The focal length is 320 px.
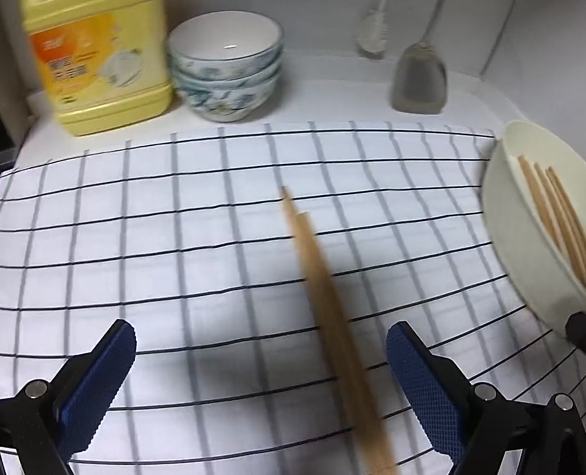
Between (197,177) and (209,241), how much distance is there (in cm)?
6.7

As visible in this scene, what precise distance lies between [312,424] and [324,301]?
90mm

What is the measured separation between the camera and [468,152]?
0.36 metres

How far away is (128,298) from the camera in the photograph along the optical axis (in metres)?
0.21

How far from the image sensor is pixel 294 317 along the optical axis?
224 millimetres

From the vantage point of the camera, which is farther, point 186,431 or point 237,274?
point 237,274

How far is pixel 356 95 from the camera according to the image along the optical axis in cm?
40.5

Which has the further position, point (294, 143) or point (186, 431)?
point (294, 143)

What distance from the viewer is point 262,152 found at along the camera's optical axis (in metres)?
0.30

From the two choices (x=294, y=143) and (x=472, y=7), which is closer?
(x=294, y=143)

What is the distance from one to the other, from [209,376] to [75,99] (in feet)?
0.95

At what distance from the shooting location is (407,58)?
34.5 cm

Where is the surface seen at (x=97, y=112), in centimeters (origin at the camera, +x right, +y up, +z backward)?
(-20.1, 13.2, -27.0)

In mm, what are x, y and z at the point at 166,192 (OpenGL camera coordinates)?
(-110, 39, -262)

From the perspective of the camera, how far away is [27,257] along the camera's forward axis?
0.20 m

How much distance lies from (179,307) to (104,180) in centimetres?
14.2

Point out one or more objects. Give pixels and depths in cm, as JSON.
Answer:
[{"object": "checked cloth", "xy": [157, 251], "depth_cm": 23.4}, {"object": "loose chopsticks", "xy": [335, 345], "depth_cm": 21.6}]

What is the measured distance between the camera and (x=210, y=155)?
28.7 centimetres
